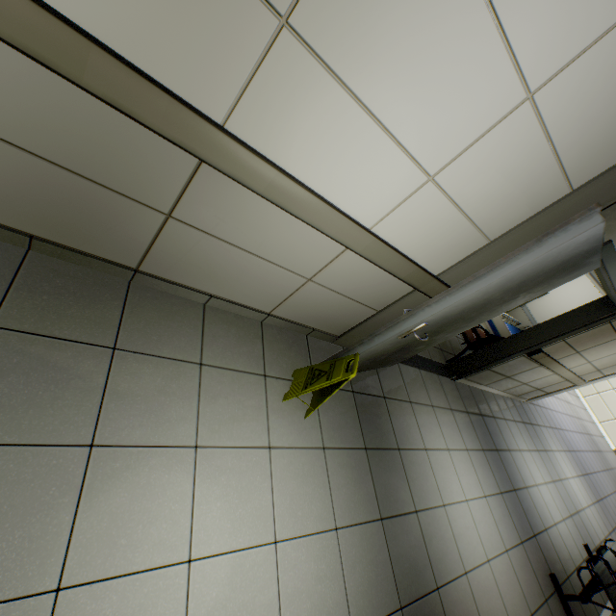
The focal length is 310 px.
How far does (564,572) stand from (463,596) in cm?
265

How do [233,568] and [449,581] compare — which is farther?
[449,581]

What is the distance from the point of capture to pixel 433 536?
2.64m

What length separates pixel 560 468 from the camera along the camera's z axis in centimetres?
605

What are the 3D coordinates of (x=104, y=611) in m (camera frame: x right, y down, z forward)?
(-0.79, 1.18, 1.19)

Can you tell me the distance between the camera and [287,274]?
215 cm

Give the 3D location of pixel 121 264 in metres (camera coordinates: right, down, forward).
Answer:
(-1.13, -0.26, 1.86)

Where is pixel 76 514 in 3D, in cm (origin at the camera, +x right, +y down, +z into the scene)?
(-96, 85, 128)

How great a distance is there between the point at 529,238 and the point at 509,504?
3.55 metres

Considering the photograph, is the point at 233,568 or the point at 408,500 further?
the point at 408,500

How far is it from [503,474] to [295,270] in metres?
4.26

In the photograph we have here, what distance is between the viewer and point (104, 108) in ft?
3.91

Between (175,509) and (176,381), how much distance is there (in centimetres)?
65

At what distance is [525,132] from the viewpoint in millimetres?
1513

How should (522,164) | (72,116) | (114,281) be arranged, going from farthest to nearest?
(114,281) > (522,164) > (72,116)

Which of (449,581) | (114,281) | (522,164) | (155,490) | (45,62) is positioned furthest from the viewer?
(449,581)

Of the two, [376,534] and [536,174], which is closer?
[536,174]

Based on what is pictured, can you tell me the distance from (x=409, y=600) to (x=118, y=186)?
10.3 feet

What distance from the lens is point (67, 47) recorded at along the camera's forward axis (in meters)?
1.00

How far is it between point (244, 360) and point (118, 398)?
84cm

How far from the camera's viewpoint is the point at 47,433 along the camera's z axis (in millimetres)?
1342

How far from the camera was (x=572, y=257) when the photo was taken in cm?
180

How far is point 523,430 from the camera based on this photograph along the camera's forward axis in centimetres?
567
